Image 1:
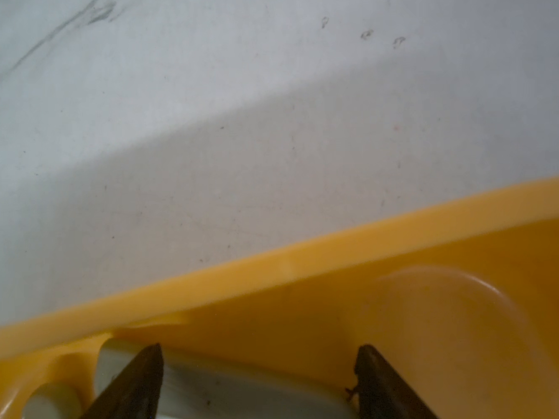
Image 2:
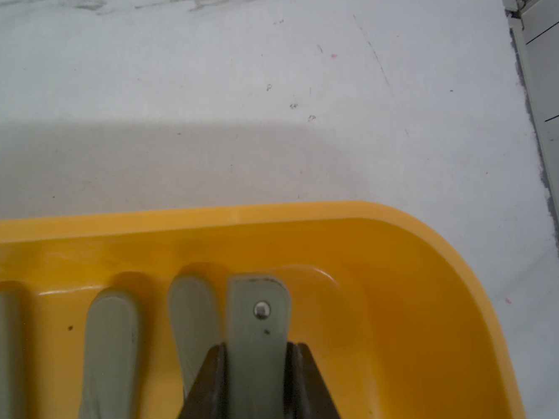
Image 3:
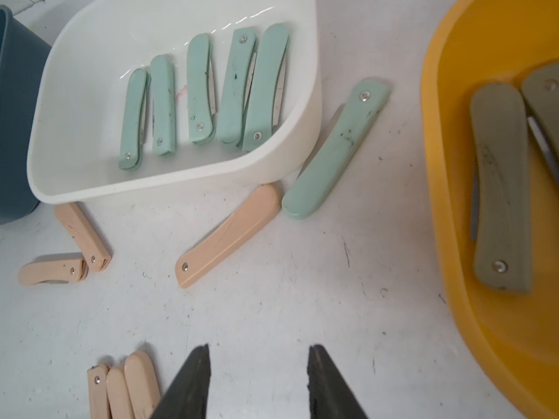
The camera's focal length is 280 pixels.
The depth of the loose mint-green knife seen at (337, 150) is 18.4 cm.
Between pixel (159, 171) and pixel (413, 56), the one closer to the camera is pixel (413, 56).
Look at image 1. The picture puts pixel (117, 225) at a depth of 11.7 cm.
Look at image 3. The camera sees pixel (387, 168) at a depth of 17.8 cm.
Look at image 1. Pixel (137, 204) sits 11.7 cm from the camera.
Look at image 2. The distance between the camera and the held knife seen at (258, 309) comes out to 8.7 cm.
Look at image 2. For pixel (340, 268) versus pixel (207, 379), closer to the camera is pixel (207, 379).
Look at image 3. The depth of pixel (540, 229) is 14.1 cm.
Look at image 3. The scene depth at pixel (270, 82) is 20.7 cm.
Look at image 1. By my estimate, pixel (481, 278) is 9.6 cm from the camera.
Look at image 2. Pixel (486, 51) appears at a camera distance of 22.7 cm.
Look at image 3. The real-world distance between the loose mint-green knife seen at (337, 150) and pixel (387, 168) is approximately 3.2 cm.
